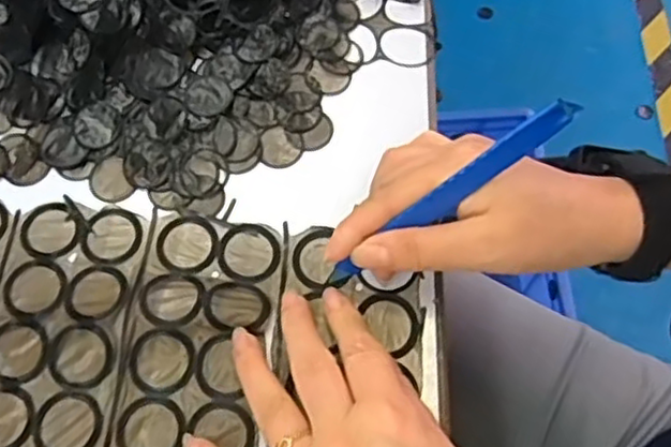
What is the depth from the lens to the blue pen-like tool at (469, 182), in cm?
33.7
